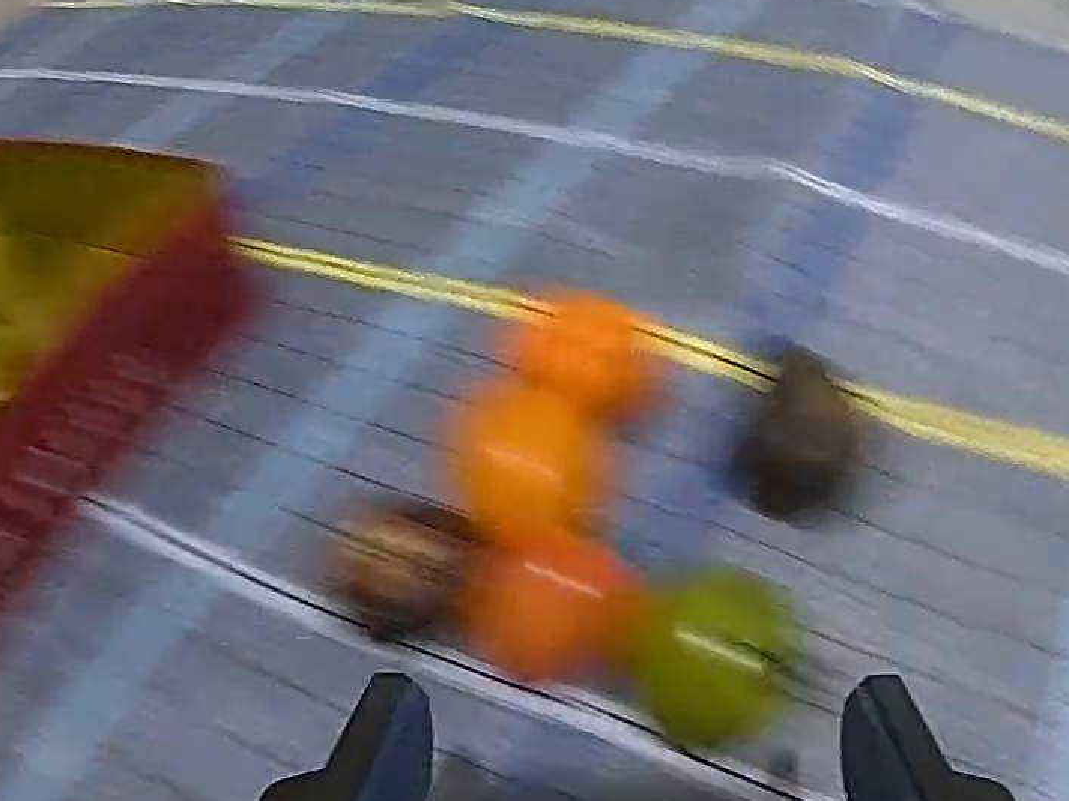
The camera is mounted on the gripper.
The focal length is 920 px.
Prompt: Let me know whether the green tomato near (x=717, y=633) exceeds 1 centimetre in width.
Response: Yes.

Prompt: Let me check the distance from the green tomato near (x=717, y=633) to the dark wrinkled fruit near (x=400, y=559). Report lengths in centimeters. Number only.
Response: 7.0

